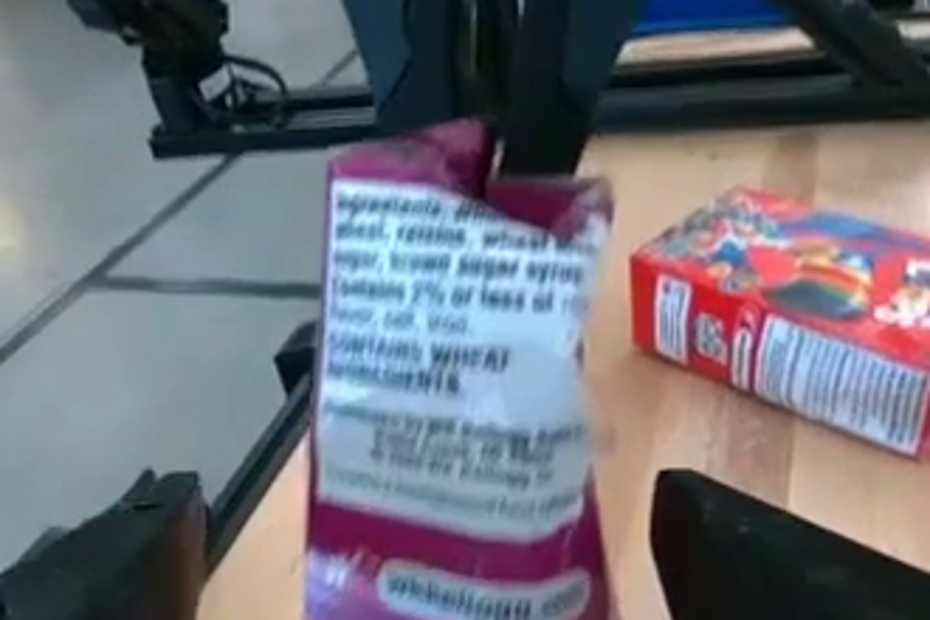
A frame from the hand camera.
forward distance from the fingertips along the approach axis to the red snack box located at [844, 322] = 7.6 in.
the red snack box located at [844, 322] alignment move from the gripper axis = 6.3 in right; 1.6 in down.
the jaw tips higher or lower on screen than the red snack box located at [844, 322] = Lower.
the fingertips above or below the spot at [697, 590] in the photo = Above.
